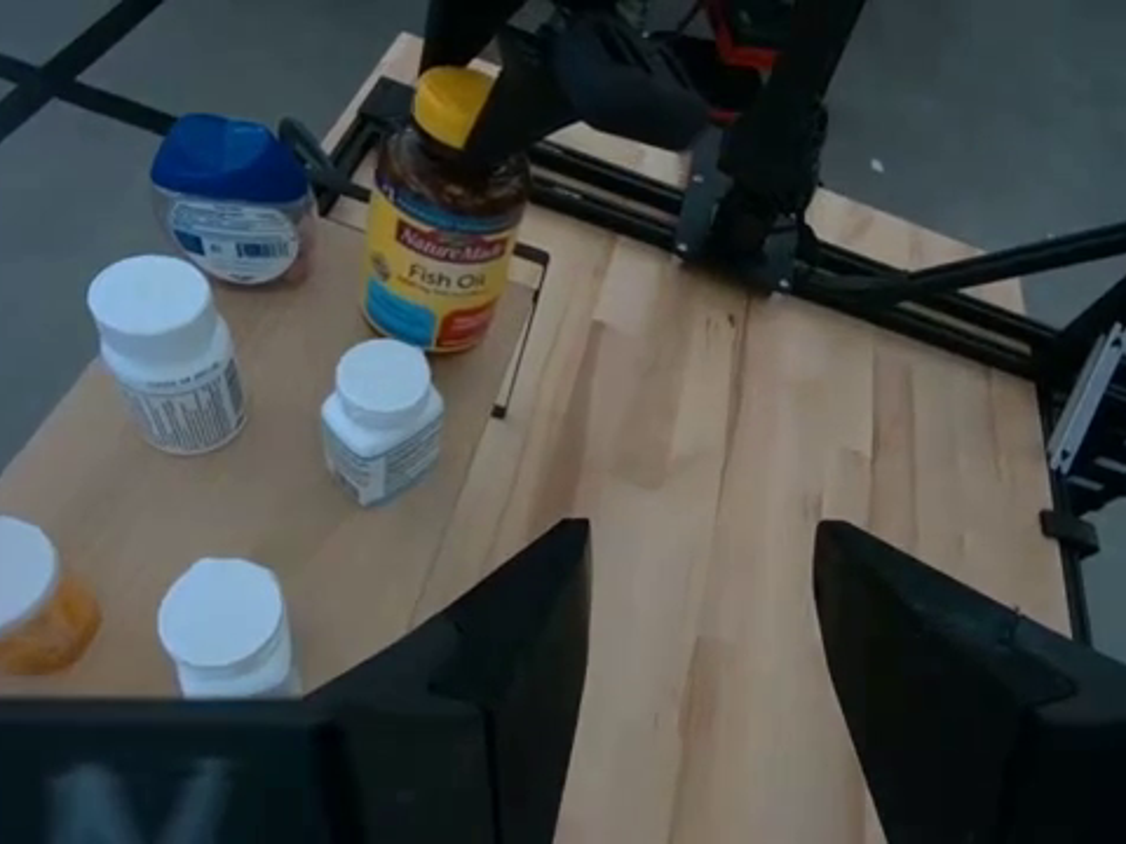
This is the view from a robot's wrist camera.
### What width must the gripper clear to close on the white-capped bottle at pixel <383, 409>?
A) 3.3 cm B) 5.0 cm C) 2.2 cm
B) 5.0 cm

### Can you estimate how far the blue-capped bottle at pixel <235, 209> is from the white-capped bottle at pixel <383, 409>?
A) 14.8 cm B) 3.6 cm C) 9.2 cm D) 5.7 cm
A) 14.8 cm

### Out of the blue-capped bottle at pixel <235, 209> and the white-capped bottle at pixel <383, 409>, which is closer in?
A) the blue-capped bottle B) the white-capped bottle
B) the white-capped bottle

